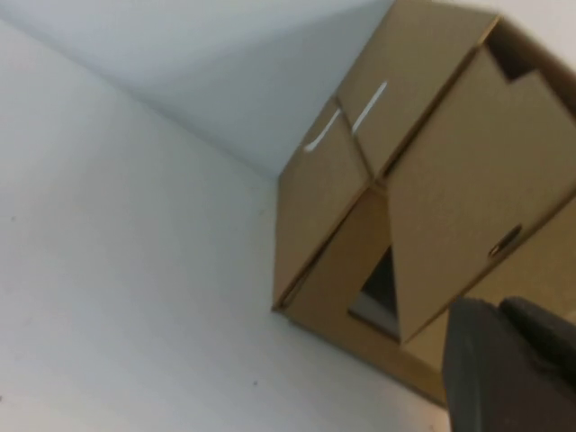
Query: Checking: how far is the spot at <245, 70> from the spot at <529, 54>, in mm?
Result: 372 mm
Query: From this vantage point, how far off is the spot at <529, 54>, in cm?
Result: 37.1 cm
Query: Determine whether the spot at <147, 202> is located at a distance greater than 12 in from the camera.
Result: Yes
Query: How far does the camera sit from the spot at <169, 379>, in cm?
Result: 33.2 cm
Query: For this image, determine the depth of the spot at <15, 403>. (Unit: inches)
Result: 10.3 in
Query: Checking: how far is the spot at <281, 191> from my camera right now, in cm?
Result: 65.9 cm
